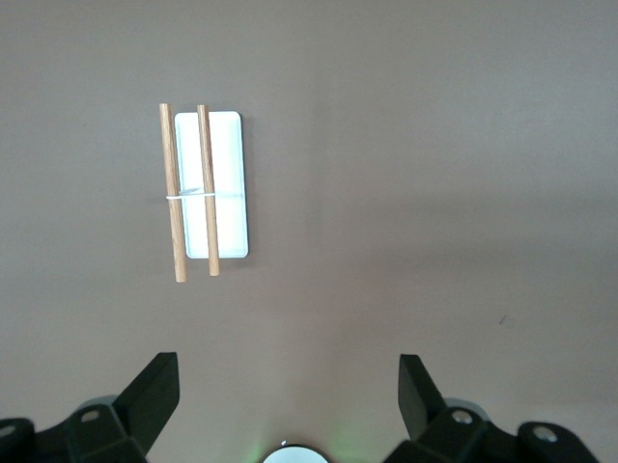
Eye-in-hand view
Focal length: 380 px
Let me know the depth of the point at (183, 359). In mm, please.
687 millimeters

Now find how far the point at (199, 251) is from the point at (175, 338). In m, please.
0.181 meters

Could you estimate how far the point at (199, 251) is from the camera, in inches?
24.6 inches

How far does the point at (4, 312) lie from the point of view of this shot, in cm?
67.8 centimeters

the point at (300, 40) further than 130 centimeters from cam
No

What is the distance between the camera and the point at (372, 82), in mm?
591 millimeters

